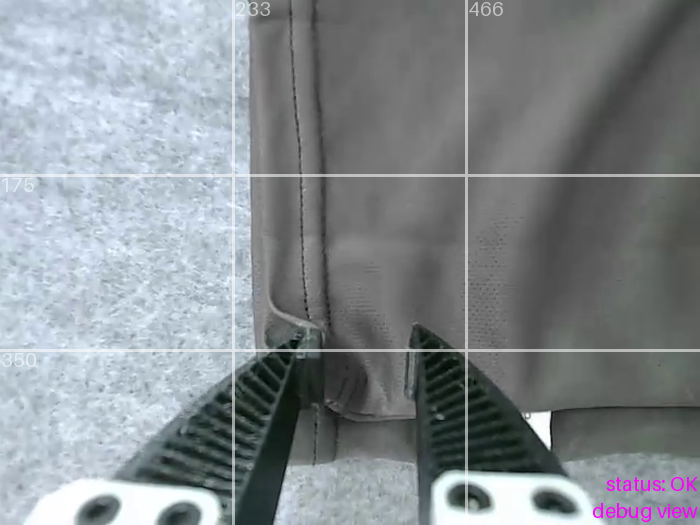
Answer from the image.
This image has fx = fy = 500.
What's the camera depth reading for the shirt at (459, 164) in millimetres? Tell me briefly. Along the camera's viewing axis, the shirt at (459, 164) is 148 millimeters out.
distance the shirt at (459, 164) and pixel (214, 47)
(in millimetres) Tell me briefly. Measured in 3D, the distance from the shirt at (459, 164) to pixel (214, 47) is 80 millimeters.
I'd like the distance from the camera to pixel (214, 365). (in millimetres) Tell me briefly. Measured from the camera, pixel (214, 365) is 160 millimeters away.
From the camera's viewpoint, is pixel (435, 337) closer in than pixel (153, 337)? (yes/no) yes
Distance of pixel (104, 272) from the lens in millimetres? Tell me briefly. The estimated depth of pixel (104, 272) from the camera is 158 millimeters.
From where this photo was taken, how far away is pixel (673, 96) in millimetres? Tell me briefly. In this image, the depth of pixel (673, 96) is roughly 142 millimeters.
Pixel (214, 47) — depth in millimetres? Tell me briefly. Pixel (214, 47) lies at roughly 148 millimeters from the camera.
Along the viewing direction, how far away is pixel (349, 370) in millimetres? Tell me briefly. The camera is separated from pixel (349, 370) by 145 millimeters.
